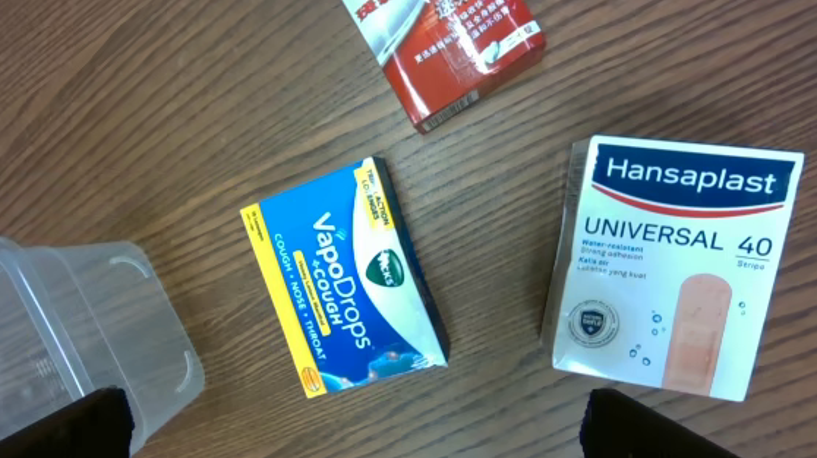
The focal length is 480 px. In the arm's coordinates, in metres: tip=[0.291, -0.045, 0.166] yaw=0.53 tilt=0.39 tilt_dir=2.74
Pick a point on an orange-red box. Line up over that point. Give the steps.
Orange-red box: at (450, 29)
Going straight down, the gripper lands at: (424, 271)
Offset right in the image: about 0.011 m
Offset up in the image: about 0.116 m
Image right, in the arm's axes = (cos(yaw), sin(yaw)) = (cos(0.53), sin(0.53)) = (0.863, 0.506)
Image up, in the arm's axes = (-sin(yaw), cos(yaw)) = (-0.506, 0.863)
Move = offset right * image right + offset up * image up = 0.011 * (0.863, 0.506) + 0.116 * (-0.506, 0.863) = (-0.049, 0.106) m
Target = tip + move = (0.291, -0.045) + (-0.049, 0.106) = (0.242, 0.061) m
Distance to move = sqrt((-0.049)^2 + 0.106^2) = 0.117 m
Lined up before the move (within 0.02 m)? 0.117 >= 0.02, so no
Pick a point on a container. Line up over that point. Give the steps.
Container: at (0, 335)
Going straight down, the gripper lands at: (424, 271)
Offset right in the image: about -0.218 m
Offset up in the image: about -0.036 m
Image right, in the arm's axes = (cos(yaw), sin(yaw)) = (cos(0.53), sin(0.53)) = (0.863, 0.506)
Image up, in the arm's axes = (-sin(yaw), cos(yaw)) = (-0.506, 0.863)
Move = offset right * image right + offset up * image up = -0.218 * (0.863, 0.506) + (-0.036) * (-0.506, 0.863) = (-0.170, -0.141) m
Target = tip + move = (0.291, -0.045) + (-0.170, -0.141) = (0.121, -0.186) m
Distance to move = sqrt((-0.170)^2 + (-0.141)^2) = 0.221 m
Lined up before the move (within 0.02 m)? 0.221 >= 0.02, so no
